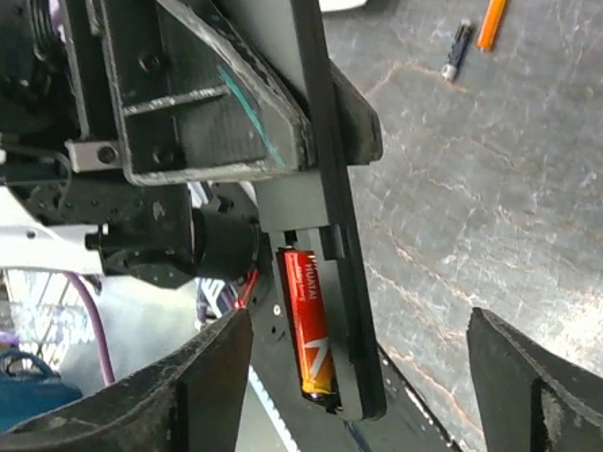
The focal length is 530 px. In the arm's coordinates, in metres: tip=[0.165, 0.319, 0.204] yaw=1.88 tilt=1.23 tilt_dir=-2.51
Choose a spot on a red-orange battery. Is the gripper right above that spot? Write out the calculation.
Red-orange battery: pixel (306, 299)
Where the gripper would land: (357, 318)
Gap right in the image: about -0.009 m
Gap up in the image: about 0.005 m
Image right, in the arm's axes = (cos(yaw), sin(yaw)) = (cos(1.88), sin(1.88)) = (-0.304, 0.953)
Image up, in the arm's axes = (-sin(yaw), cos(yaw)) = (-0.953, -0.304)
Move = gap right * image right + gap up * image up = -0.009 * (-0.304, 0.953) + 0.005 * (-0.953, -0.304) = (-0.002, -0.010) m
New position = tip + move = (0.165, 0.319) + (-0.002, -0.010) = (0.163, 0.309) m
Distance to move = sqrt((-0.002)^2 + (-0.010)^2) = 0.010 m
Lined up (within 0.02 m)? 0.010 < 0.02, so yes
